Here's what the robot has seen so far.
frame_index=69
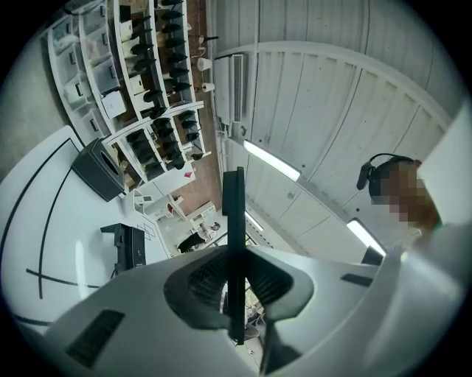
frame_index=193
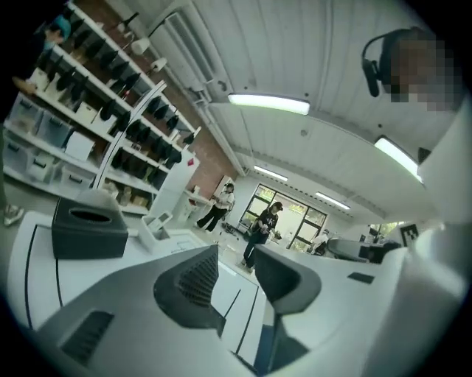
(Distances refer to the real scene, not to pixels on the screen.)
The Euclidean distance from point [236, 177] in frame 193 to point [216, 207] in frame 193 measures 292 centimeters.
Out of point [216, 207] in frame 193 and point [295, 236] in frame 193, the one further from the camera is point [295, 236] in frame 193.
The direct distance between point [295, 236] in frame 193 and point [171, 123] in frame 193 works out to 565 centimeters.
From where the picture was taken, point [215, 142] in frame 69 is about 323 centimeters away.
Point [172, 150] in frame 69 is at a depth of 184 centimeters.
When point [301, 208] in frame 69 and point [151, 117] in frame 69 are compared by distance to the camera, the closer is point [151, 117] in frame 69.
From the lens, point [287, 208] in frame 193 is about 475 centimeters away.
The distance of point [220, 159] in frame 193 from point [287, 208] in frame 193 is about 363 centimeters.
